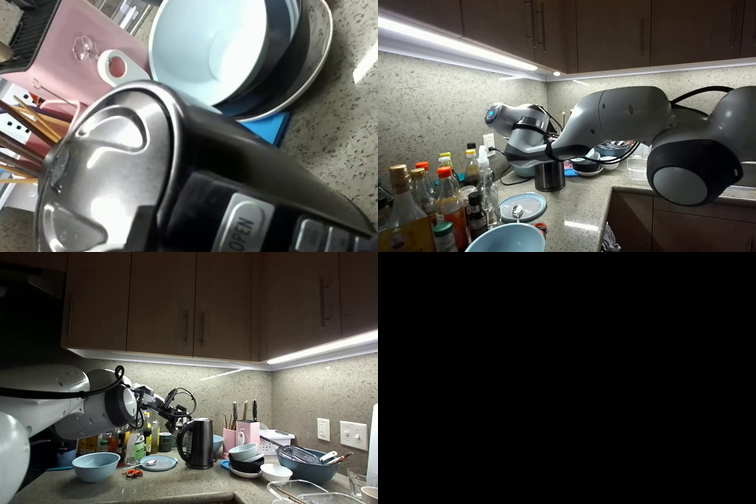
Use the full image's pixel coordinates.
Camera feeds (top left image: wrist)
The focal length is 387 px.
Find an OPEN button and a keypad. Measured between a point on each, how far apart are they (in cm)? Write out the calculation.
OPEN button: pixel (243, 236), depth ≈ 14.9 cm
Keypad: pixel (309, 236), depth ≈ 14.7 cm
Difference in the image plane ≈ 2.5 cm
Depth difference = 14.9 − 14.7 = 0.2 cm
Distance = √(difference in the image plane² + depth difference²) = √(2.5² + 0.2²) = 2.5 cm
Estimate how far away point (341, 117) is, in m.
0.394
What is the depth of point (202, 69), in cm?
46.9
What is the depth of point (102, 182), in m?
0.186
